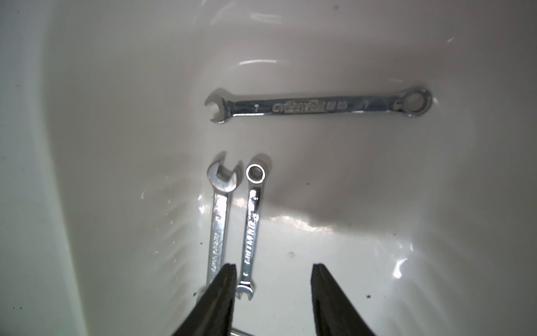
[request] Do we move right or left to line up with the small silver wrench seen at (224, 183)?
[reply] left
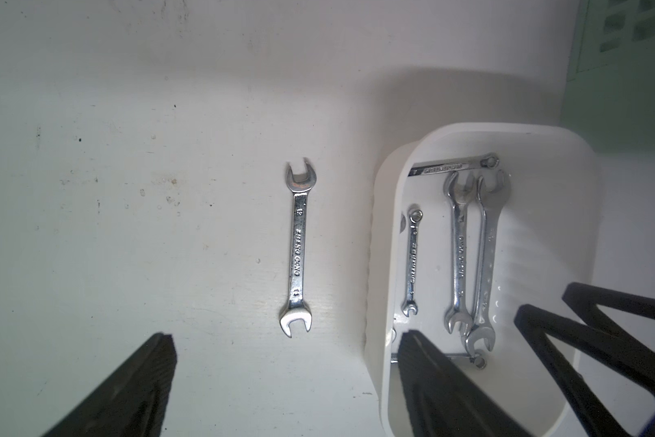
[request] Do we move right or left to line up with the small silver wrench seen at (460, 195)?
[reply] right
